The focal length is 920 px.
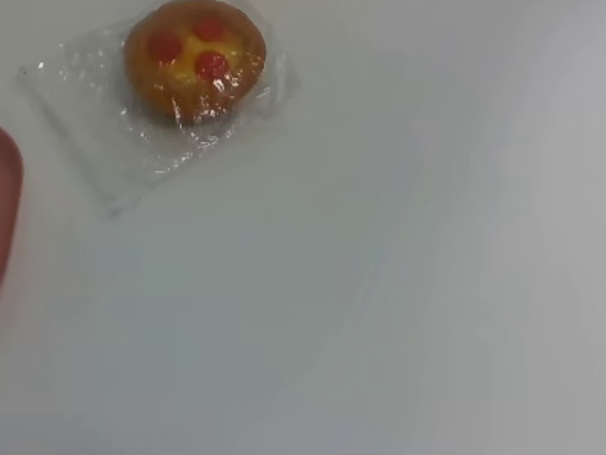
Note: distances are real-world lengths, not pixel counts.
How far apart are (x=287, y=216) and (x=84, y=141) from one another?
0.375 ft

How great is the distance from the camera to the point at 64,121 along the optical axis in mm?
476

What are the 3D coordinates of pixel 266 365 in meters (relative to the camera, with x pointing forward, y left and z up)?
(0.400, 0.016, -0.060)

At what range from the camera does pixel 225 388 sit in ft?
1.29

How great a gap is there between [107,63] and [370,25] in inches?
5.99

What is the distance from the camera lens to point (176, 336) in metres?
0.41

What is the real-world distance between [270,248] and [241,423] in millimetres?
91

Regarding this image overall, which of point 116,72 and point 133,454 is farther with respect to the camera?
point 116,72

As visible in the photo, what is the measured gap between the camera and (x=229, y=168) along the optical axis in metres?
0.47

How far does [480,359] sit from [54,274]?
0.643ft

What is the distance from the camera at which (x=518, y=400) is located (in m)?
0.40

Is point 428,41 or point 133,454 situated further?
point 428,41

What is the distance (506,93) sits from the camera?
50.8 centimetres

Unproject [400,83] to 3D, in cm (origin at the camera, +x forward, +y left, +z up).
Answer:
(50.8, -5.3, 7.9)

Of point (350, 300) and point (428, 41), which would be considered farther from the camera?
point (428, 41)

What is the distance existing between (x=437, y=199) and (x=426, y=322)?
7.2 centimetres

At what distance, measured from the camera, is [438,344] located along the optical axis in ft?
1.35

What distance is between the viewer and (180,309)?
414mm

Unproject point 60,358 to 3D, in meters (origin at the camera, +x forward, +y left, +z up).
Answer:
(0.395, 0.106, -0.057)

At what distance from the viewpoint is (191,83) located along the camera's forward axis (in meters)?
0.46

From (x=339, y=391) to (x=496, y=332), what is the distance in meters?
0.08
